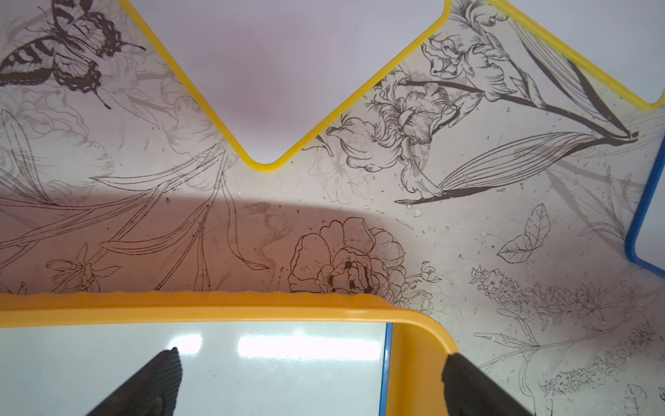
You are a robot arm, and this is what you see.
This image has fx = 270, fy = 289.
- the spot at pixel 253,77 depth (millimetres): 200
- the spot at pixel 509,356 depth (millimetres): 289
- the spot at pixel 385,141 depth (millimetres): 235
